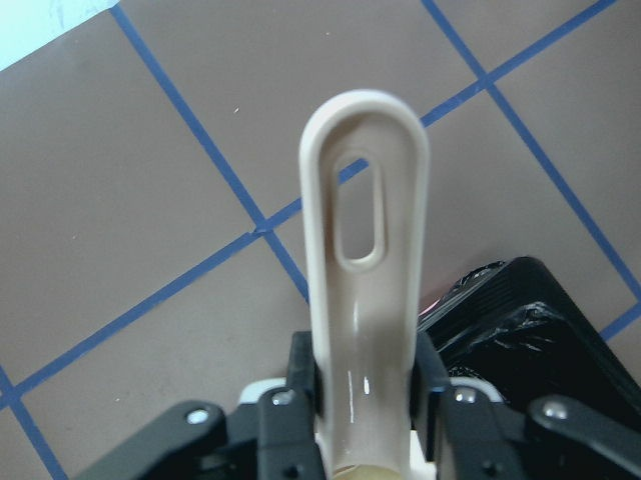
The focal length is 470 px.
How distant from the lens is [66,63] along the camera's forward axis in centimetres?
40.2

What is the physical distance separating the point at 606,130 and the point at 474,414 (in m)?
0.408

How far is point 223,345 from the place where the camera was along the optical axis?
380mm

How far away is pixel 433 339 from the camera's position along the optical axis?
0.287 meters

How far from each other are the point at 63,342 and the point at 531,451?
1.267 feet

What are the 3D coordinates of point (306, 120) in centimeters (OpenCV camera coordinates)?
(-1.9, -10.3, 40.7)

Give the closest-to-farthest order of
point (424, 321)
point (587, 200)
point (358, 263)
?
point (358, 263) < point (424, 321) < point (587, 200)

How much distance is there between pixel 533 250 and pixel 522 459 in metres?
0.356

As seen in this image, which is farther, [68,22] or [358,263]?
[68,22]

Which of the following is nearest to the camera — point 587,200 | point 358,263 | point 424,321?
point 358,263

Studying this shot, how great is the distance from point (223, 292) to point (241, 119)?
149 millimetres

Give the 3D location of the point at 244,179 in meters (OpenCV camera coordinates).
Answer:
(-0.071, -0.050, 0.398)

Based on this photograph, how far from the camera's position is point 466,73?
418 millimetres

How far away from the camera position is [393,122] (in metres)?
0.112

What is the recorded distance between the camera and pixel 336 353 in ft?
0.486

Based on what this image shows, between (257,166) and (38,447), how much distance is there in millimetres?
282

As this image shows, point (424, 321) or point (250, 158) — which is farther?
point (250, 158)

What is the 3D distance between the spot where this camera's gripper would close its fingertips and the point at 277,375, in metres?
0.237

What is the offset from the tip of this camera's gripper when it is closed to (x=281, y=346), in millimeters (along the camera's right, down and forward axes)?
(-49, 49, 223)

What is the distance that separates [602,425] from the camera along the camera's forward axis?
0.096 metres

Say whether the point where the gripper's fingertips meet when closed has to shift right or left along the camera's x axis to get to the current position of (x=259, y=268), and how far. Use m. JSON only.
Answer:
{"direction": "left", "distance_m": 0.068}

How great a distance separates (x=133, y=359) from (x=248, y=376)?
9.3 centimetres

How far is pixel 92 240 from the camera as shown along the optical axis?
38.5 cm

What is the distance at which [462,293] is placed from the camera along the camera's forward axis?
0.977 feet

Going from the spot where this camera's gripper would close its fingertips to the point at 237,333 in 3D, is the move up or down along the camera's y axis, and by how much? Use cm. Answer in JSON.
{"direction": "down", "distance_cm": 3.9}

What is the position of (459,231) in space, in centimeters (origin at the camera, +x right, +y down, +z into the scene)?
(11.2, -0.6, 40.1)

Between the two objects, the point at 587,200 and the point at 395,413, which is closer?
the point at 395,413
